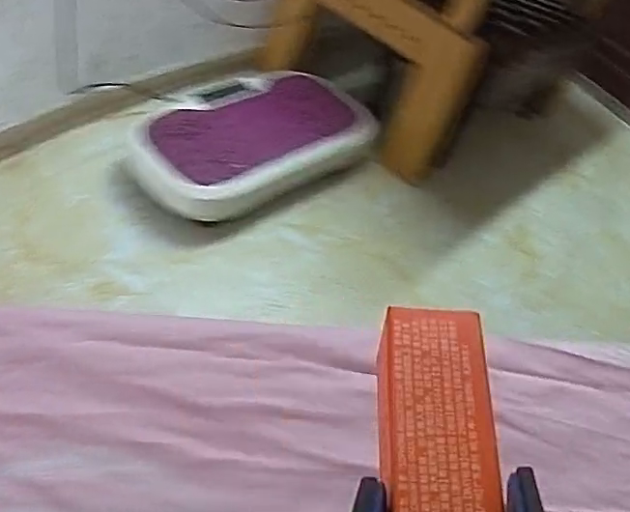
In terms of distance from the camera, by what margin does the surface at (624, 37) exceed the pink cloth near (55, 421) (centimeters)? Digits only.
220

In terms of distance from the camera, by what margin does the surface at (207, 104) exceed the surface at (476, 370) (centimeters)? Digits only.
139

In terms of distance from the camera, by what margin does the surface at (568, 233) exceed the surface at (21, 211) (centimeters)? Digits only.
49

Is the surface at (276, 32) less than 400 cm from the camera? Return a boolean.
true

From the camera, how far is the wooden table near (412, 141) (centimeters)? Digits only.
164

